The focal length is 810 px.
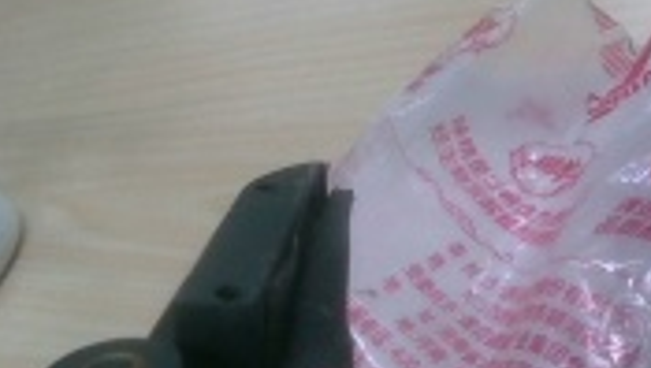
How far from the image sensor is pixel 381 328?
13.9 centimetres

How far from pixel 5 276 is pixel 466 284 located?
0.722 feet

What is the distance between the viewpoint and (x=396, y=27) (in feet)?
1.07

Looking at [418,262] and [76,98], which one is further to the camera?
[76,98]

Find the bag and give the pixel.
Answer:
(571, 262)

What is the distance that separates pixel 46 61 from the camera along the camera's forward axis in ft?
1.46

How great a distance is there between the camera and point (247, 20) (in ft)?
1.26

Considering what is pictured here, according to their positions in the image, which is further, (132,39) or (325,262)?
(132,39)

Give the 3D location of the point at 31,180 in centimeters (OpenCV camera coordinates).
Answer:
(-12.2, -0.2, 35.8)

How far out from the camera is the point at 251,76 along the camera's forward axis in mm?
345

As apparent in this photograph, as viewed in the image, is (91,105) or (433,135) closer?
(433,135)

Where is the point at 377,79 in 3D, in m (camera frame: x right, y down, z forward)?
(0.020, -0.039, 0.303)

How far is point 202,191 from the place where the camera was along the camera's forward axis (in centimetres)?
29.9

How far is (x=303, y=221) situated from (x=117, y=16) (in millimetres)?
390

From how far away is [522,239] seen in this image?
153 millimetres

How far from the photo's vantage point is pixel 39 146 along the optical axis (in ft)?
1.24

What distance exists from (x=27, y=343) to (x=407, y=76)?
6.22 inches
